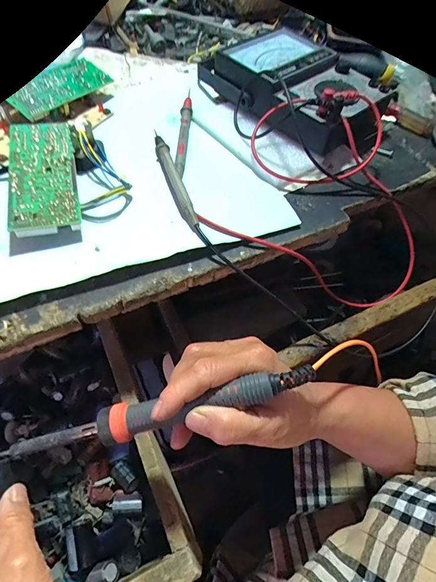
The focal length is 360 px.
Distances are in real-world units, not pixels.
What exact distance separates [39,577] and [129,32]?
1.883 feet

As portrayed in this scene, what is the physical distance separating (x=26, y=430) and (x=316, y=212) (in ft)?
1.113

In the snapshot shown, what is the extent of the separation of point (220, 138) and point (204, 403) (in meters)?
0.267

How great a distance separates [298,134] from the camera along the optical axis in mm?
351

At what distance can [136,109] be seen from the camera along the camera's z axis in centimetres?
39.5

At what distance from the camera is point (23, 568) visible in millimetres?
211

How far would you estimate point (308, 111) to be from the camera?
33.0cm

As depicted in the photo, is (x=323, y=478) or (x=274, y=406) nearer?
(x=274, y=406)

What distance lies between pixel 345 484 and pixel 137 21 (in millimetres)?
649

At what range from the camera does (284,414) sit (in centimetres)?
24.9

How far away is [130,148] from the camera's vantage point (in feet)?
1.184

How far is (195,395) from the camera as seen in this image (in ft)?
0.763

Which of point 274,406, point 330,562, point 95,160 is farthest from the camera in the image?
point 95,160

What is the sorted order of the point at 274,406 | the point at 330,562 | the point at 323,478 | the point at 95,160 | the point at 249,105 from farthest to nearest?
the point at 323,478
the point at 249,105
the point at 95,160
the point at 330,562
the point at 274,406

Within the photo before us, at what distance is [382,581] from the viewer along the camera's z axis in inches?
9.32

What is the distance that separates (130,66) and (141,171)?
17.1 cm

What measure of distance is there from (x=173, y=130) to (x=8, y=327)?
9.64 inches

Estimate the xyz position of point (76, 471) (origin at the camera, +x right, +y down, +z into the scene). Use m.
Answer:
(-0.133, 0.170, 0.337)

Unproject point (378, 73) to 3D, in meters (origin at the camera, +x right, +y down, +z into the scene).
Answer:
(0.166, -0.225, 0.370)

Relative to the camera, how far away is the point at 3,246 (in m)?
0.288

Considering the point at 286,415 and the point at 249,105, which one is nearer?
the point at 286,415

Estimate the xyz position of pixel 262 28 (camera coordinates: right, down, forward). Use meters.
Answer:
(0.056, -0.332, 0.453)

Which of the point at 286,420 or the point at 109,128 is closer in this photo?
the point at 286,420
